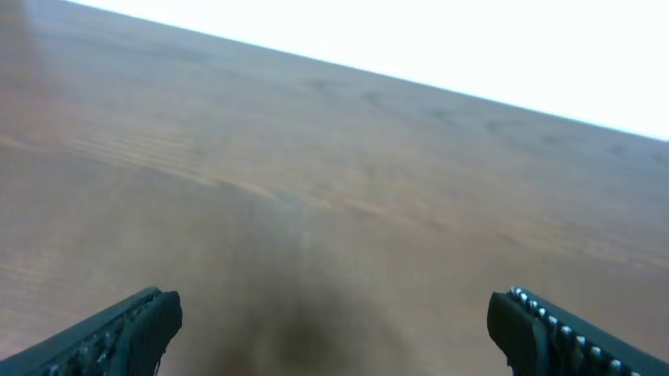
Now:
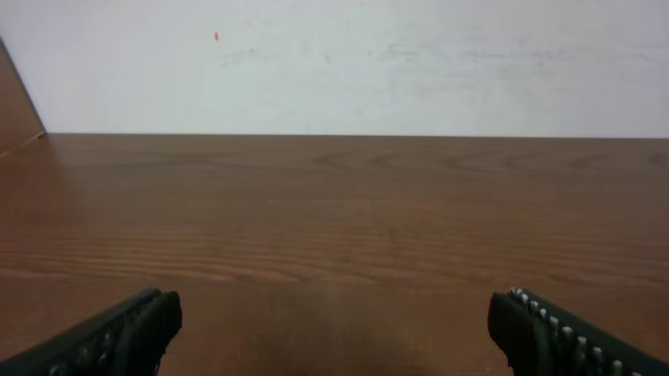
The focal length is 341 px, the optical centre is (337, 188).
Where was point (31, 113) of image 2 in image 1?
out of view
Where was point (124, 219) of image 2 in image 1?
[109, 106]
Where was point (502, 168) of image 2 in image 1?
[484, 130]
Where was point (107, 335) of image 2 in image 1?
on the gripper
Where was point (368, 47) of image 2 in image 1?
out of view
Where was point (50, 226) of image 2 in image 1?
[28, 97]
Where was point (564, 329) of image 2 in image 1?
on the gripper
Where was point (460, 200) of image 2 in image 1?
[439, 152]
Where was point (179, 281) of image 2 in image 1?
[164, 177]
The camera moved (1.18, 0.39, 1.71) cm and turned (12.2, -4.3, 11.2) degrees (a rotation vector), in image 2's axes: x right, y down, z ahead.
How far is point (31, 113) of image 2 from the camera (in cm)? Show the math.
In image 1: out of view, so can't triangulate
Estimated depth ≈ 59.4 cm
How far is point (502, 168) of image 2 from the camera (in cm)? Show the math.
In image 1: (484, 130)
Lens distortion: small
Without the rotation = (484, 130) rotated by (-12.2, 4.3, -11.2) degrees = (504, 172)
Disparity in y = 172 - 168 = 4 px, too small to triangulate
Estimated depth ≈ 50.5 cm
